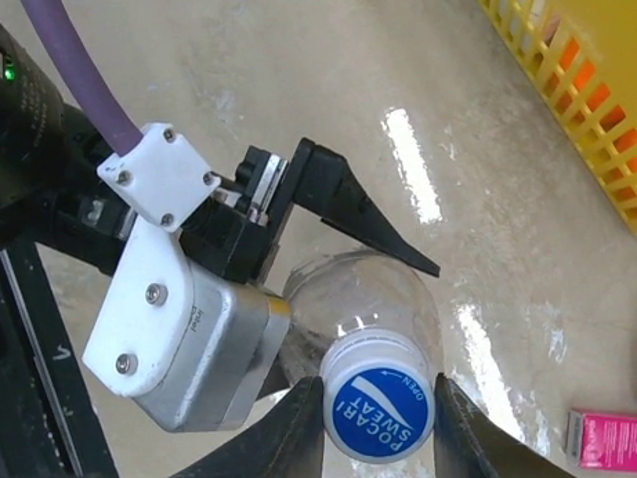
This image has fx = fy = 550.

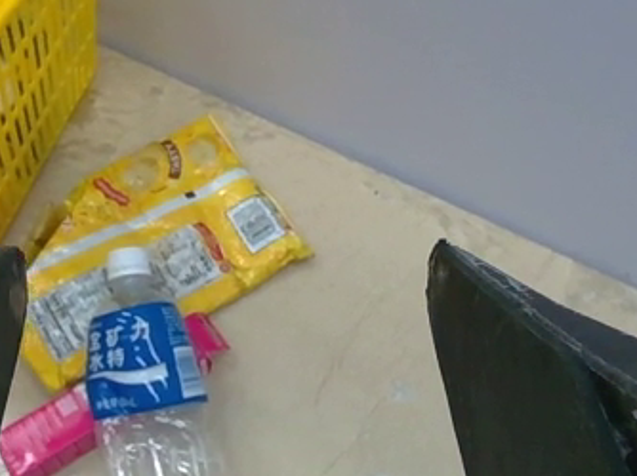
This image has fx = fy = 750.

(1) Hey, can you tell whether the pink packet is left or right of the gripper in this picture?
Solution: Left.
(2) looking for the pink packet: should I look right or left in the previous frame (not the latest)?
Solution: Right.
